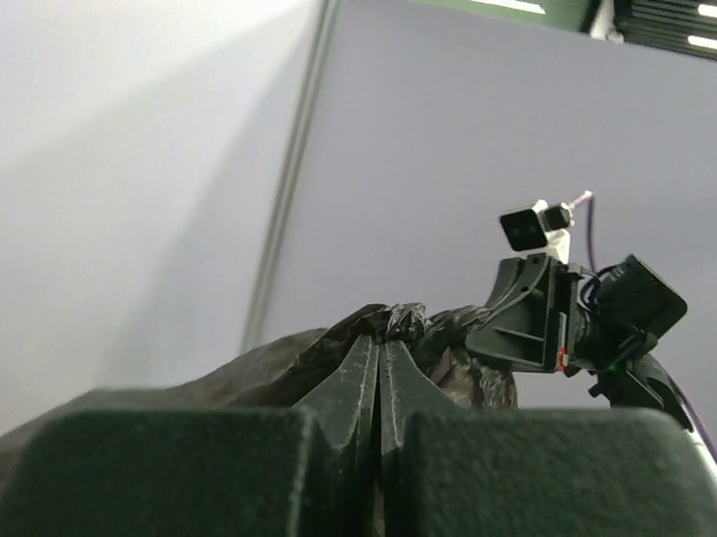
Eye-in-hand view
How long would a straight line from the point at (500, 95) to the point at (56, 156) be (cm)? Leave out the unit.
66.9

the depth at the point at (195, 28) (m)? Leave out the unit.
0.736

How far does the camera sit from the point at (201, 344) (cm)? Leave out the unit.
102.4

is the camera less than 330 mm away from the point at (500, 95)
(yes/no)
No

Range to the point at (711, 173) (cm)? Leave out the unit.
66.3

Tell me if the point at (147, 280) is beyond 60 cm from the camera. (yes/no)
Yes

